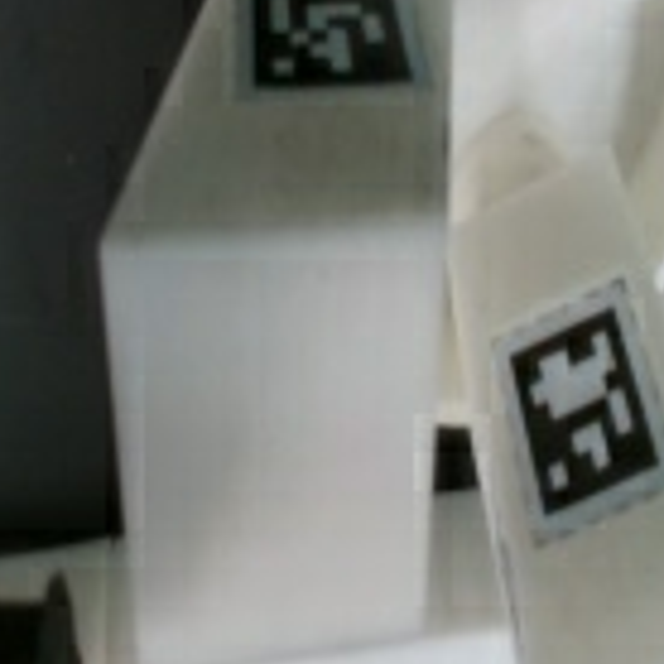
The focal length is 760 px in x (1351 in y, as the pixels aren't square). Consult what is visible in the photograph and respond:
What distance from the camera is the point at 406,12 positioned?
0.342ft

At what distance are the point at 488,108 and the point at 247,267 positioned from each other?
0.110m

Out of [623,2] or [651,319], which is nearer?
[651,319]

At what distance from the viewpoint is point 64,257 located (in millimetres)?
192

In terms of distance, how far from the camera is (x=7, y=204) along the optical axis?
18.5 centimetres

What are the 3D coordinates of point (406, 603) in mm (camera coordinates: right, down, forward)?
(9, 19, 96)

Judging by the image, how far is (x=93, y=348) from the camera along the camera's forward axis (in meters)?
0.202

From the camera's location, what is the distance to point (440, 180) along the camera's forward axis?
0.267 feet

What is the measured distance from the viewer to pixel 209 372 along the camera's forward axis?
8.2 cm

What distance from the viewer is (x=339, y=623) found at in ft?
0.316

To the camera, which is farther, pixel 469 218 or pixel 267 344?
pixel 469 218

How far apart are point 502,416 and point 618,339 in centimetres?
2.3

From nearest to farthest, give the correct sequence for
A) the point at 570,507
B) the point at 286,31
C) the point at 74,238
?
1. the point at 286,31
2. the point at 570,507
3. the point at 74,238

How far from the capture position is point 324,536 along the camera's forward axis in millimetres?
91

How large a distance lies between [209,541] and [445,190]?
0.118 feet

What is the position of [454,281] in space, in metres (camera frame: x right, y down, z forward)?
(0.026, -0.006, 0.161)

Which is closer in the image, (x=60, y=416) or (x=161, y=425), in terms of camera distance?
(x=161, y=425)

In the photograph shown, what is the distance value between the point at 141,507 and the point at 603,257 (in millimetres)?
98

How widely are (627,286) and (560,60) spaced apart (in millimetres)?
42

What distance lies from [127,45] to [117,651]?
0.299 ft

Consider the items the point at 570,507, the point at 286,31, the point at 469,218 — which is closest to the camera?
the point at 286,31

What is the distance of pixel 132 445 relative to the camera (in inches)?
3.32

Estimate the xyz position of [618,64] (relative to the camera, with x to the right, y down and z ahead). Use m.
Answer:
(0.067, -0.035, 0.174)
